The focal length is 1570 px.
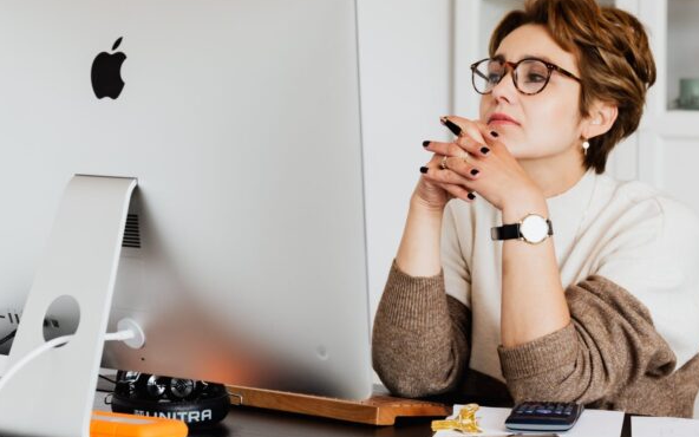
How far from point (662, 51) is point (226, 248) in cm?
206

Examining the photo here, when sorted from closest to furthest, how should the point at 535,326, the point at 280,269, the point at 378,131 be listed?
the point at 280,269 < the point at 535,326 < the point at 378,131

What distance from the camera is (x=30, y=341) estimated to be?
1.62m

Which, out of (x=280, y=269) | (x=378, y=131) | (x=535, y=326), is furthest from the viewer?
(x=378, y=131)

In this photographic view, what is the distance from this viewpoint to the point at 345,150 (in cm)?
147

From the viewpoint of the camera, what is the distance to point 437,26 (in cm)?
366

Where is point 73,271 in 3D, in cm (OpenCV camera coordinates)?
(-28, 5, 161)

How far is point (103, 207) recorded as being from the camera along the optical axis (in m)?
1.60

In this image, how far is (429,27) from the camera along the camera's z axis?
3.63m

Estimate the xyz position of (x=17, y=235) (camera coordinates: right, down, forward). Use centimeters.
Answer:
(-37, 2, 174)

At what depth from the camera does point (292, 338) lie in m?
1.56

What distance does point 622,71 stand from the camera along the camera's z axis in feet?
6.84

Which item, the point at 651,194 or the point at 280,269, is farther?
the point at 651,194

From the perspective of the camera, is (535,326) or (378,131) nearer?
(535,326)

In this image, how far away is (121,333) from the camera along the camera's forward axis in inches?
65.5

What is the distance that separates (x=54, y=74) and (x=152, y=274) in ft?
0.77

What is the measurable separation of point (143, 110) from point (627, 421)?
2.09ft

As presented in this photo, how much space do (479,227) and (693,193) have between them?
1.36 metres

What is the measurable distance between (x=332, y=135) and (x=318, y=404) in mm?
449

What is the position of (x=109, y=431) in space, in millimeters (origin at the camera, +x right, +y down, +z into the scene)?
(-248, 220, 1629)

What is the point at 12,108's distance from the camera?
1.70m

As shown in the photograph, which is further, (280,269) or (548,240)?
(548,240)

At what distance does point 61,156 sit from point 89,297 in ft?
0.55
